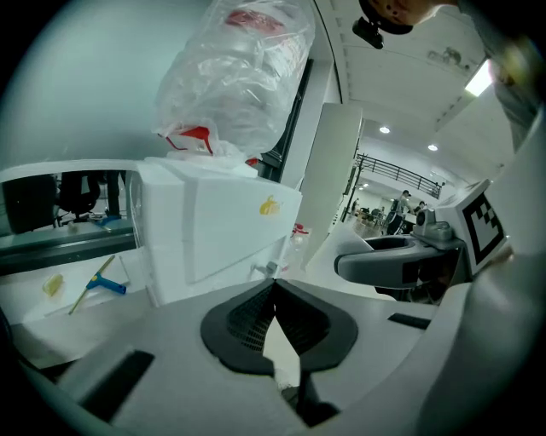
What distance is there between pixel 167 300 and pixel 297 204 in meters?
0.278

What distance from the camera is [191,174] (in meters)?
0.089

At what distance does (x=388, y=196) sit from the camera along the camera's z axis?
17.977 feet

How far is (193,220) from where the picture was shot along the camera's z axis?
0.093 meters

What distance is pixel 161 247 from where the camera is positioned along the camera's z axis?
0.077 meters

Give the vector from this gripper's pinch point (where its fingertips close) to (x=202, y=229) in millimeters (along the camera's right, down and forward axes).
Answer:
(-68, -42, -7)

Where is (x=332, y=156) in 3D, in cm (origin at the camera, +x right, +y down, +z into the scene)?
(59.1, -59.8, 113.3)

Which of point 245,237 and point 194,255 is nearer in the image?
point 194,255

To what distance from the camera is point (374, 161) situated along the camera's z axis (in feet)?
18.782

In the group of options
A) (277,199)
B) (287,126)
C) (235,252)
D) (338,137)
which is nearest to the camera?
(235,252)

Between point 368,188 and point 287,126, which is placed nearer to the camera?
point 287,126

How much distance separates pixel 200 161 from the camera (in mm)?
156

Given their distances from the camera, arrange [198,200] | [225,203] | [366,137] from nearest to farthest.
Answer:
[198,200]
[225,203]
[366,137]

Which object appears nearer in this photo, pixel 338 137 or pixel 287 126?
pixel 338 137

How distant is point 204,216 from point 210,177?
33 millimetres

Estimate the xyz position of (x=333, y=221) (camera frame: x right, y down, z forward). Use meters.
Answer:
(0.611, 0.050, 1.220)

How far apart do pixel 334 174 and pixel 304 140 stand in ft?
1.647

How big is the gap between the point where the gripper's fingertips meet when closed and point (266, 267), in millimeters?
172

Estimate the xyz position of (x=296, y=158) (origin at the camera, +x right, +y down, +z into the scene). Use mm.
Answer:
(264, -634, 1319)

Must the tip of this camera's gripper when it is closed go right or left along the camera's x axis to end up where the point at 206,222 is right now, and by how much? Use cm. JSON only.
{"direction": "left", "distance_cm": 6.4}

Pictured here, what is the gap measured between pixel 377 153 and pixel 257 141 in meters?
8.431

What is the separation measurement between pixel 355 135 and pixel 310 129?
0.473 m

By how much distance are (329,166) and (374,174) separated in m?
7.173

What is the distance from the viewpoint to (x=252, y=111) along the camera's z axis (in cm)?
16.5

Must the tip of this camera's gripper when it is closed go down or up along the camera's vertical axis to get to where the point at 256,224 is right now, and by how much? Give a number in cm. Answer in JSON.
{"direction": "up", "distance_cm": 4.3}

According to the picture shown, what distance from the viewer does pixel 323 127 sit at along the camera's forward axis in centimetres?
112.8

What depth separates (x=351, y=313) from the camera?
49 millimetres
